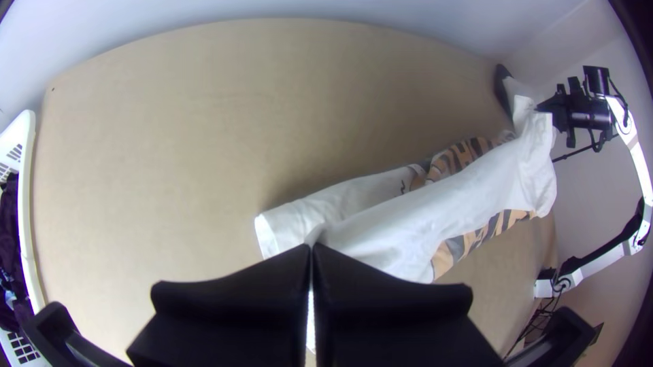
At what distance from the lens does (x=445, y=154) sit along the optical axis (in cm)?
28.8

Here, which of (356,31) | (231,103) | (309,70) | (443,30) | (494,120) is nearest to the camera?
(231,103)

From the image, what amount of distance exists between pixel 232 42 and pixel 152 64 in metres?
0.11

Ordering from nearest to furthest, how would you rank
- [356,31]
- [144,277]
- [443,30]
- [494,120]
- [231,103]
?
1. [144,277]
2. [231,103]
3. [356,31]
4. [494,120]
5. [443,30]

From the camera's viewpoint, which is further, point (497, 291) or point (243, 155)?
point (497, 291)

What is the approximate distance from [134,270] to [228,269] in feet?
0.33

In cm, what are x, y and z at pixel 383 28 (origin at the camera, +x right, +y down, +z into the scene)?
(13.8, -30.2, 35.3)

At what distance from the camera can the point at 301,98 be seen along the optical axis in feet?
0.87

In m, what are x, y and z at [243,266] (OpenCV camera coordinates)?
(-0.063, 0.074, 0.207)

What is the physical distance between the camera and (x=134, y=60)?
0.697ft

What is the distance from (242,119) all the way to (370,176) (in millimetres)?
150

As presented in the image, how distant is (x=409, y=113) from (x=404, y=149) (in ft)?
0.21

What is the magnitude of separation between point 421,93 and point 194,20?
1.438 feet

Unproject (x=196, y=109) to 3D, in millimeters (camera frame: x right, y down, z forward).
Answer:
(-124, -87, 226)

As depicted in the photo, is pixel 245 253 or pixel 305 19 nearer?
pixel 245 253

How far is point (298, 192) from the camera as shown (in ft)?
0.78

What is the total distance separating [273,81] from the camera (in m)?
0.26

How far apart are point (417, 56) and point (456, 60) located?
0.530ft

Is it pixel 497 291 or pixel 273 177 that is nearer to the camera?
pixel 273 177

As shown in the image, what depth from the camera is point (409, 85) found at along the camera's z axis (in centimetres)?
32.7

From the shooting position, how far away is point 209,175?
21.6 centimetres

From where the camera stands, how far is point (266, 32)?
275mm

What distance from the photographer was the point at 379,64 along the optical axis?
318 mm
